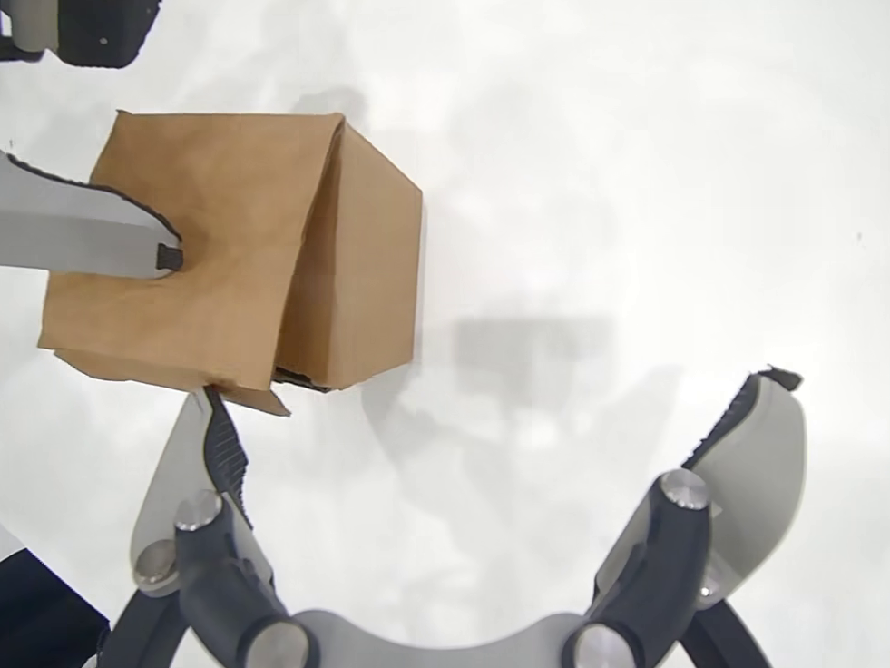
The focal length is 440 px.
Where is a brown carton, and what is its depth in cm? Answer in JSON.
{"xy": [298, 228], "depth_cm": 10.7}
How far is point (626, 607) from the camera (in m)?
0.065
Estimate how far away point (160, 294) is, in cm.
11.4
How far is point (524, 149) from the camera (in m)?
0.185
